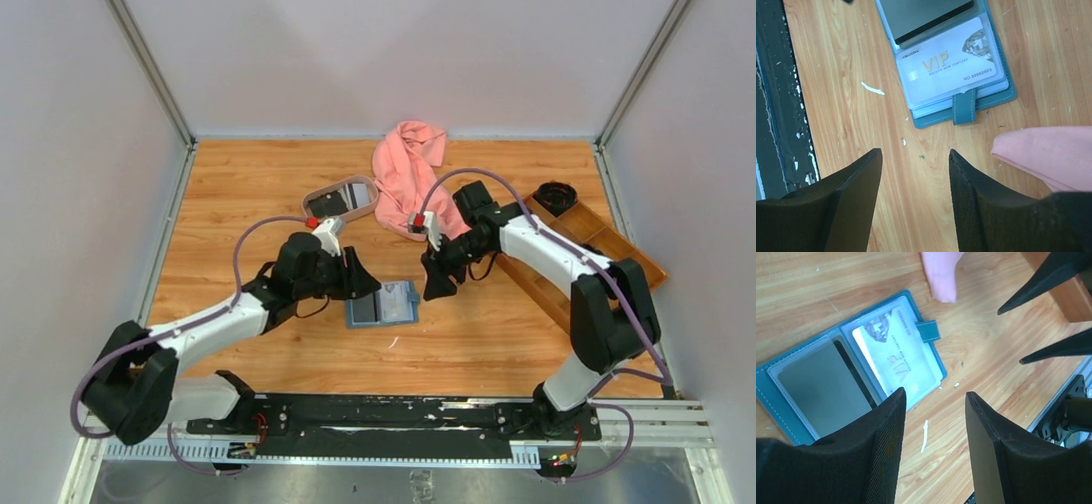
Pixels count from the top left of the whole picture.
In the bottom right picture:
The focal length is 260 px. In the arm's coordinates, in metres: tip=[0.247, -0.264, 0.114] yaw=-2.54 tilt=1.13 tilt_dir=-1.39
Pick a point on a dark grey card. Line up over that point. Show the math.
Dark grey card: at (823, 387)
Spot straight below the gripper: (866, 392)
Gap right in the picture: about -0.037 m
Gap up in the picture: about 0.003 m
Picture right, in the arm's axes = (cos(yaw), sin(yaw)) = (cos(-2.54), sin(-2.54)) = (-0.824, -0.566)
Picture up, in the arm's axes = (-sin(yaw), cos(yaw)) = (0.566, -0.824)
Move = gap right * picture right + gap up * picture up = -0.037 * (-0.824, -0.566) + 0.003 * (0.566, -0.824) = (0.032, 0.018) m
Target = tip + move = (0.247, -0.264) + (0.032, 0.018) = (0.279, -0.246) m
Length of the move = sqrt(0.032^2 + 0.018^2) = 0.037 m
Already lined up (within 0.02 m)? 0.037 >= 0.02, so no
